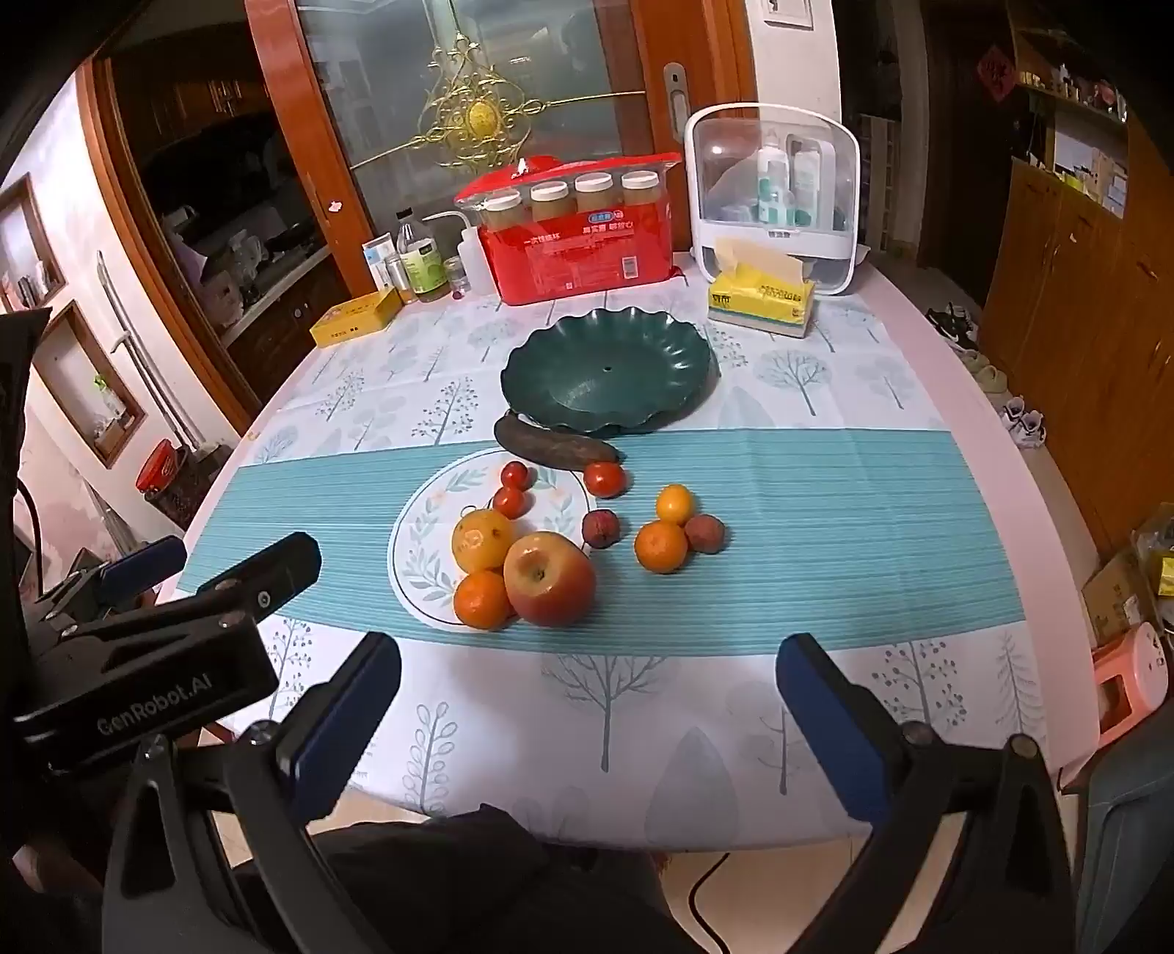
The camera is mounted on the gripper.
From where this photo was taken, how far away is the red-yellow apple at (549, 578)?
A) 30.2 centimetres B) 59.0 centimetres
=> A) 30.2 centimetres
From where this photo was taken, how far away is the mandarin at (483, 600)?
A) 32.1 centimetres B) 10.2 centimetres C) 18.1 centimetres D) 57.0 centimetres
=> A) 32.1 centimetres
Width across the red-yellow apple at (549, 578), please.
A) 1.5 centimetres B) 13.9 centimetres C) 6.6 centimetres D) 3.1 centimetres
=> C) 6.6 centimetres
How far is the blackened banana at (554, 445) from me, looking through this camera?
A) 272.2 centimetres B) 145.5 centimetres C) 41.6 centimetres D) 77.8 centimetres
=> C) 41.6 centimetres
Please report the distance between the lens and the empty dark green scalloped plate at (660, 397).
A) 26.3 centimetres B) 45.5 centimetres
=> B) 45.5 centimetres
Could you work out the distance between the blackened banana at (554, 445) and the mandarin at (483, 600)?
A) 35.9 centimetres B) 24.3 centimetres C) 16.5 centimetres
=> C) 16.5 centimetres
